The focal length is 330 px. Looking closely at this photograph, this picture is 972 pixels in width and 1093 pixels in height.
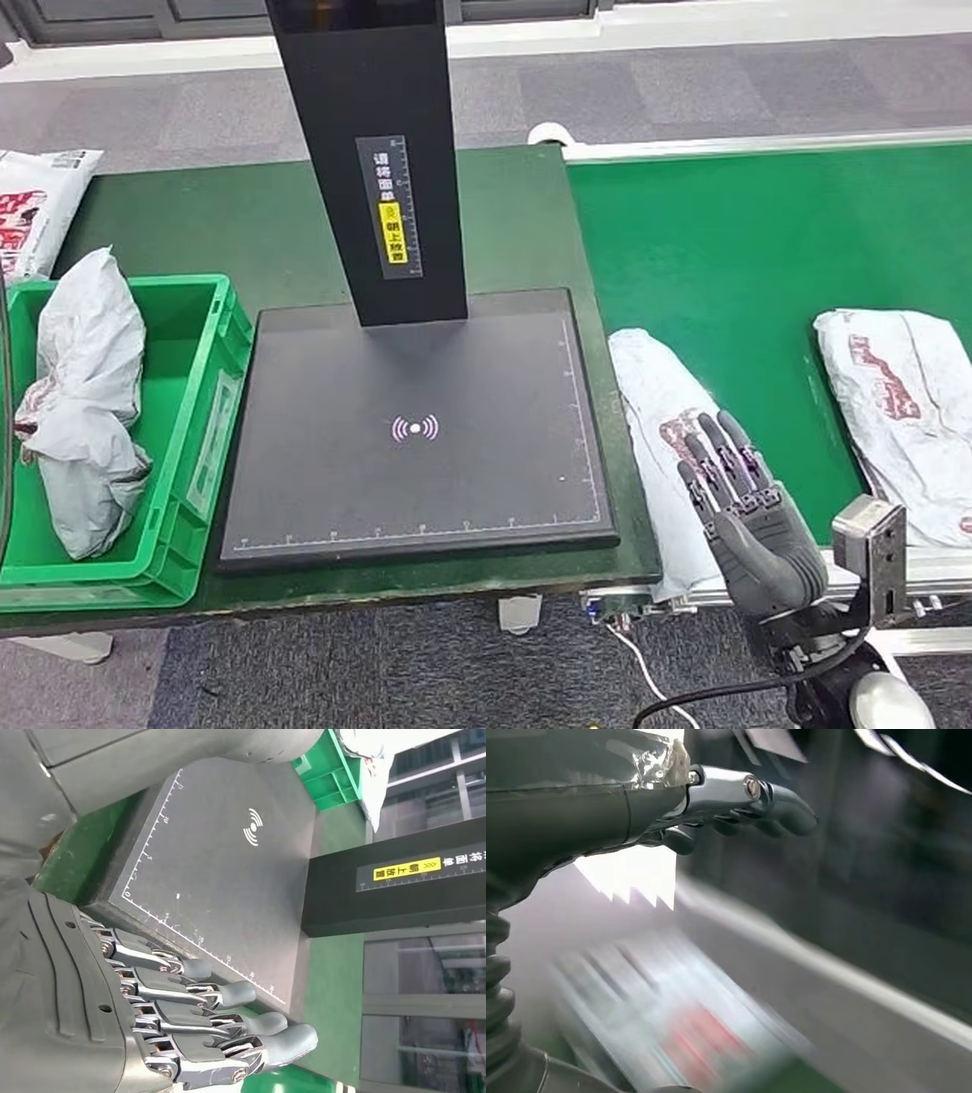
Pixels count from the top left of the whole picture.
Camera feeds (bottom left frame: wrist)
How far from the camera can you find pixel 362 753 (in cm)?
57.1

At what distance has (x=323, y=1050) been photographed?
0.51 meters

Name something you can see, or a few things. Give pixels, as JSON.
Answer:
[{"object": "black scanner plate", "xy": [229, 874]}]

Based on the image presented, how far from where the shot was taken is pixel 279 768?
47.5cm

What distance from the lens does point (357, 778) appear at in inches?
21.83
